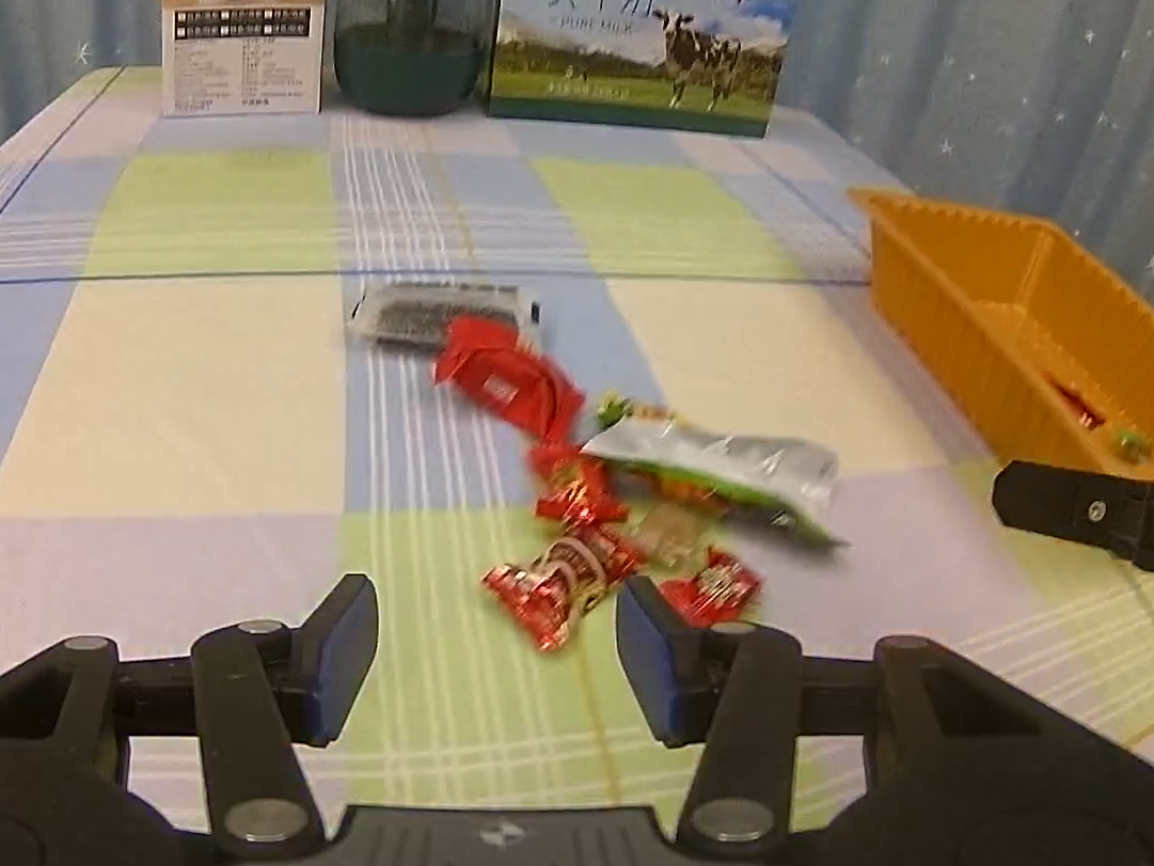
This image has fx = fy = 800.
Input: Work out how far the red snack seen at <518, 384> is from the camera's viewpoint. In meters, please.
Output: 0.335 meters.
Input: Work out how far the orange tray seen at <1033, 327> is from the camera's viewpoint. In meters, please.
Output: 0.491 meters.
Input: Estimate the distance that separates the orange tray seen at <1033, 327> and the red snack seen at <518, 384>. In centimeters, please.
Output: 41.6 centimeters.
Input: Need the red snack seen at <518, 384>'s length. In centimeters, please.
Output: 6.4 centimeters.
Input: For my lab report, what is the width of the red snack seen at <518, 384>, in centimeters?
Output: 3.0 centimeters.
